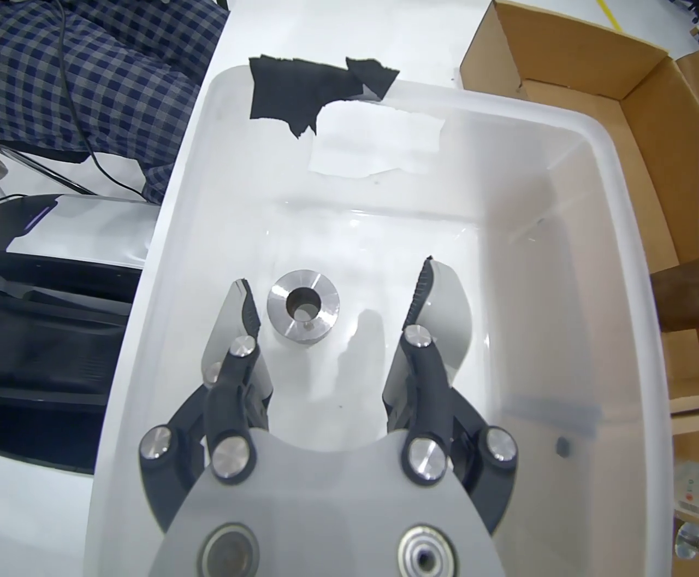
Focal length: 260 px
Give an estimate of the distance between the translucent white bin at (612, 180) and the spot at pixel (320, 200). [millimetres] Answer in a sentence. The distance from the translucent white bin at (612, 180) to the spot at pixel (320, 200) is 172 mm.
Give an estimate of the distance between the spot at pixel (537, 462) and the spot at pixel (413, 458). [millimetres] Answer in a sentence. The distance from the spot at pixel (537, 462) to the spot at pixel (413, 458) is 135 mm.
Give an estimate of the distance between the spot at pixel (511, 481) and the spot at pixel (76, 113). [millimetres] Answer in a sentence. The distance from the spot at pixel (511, 481) to the spot at pixel (76, 113) is 519 mm.
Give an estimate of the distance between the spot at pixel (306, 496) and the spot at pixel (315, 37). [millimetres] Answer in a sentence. The distance from the spot at pixel (306, 496) to the spot at pixel (315, 37) is 368 mm.
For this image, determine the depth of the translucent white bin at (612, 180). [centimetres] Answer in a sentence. The z-distance from the camera to the translucent white bin at (612, 180) is 11.3 cm.
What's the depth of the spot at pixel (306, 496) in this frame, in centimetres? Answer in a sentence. The distance between the lens and the spot at pixel (306, 496) is 5.1 cm.
